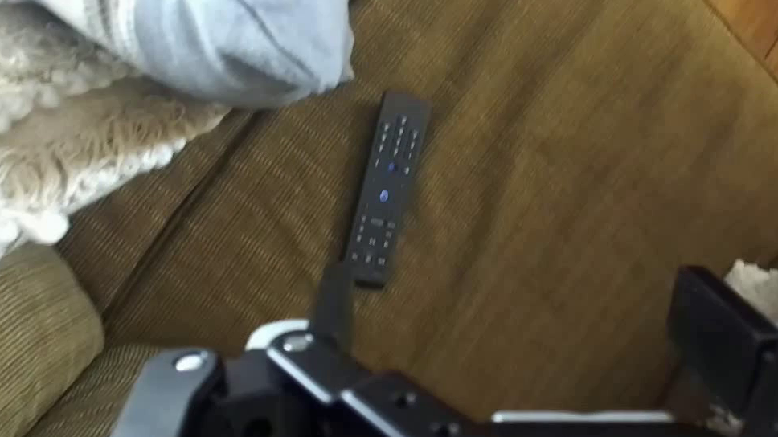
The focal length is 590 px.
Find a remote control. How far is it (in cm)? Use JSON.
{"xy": [396, 149], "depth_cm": 52.8}
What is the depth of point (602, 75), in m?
0.586
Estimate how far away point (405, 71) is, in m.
0.544
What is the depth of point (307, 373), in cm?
10.5
